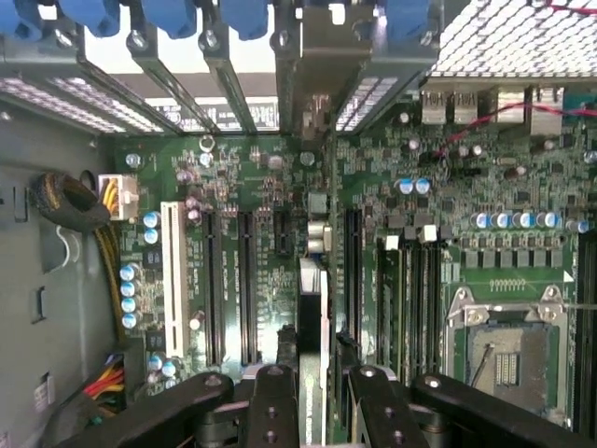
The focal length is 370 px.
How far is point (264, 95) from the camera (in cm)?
14.7
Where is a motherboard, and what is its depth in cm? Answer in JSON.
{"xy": [446, 247], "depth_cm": 21.8}
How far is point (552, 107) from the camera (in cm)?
18.7
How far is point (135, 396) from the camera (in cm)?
20.1
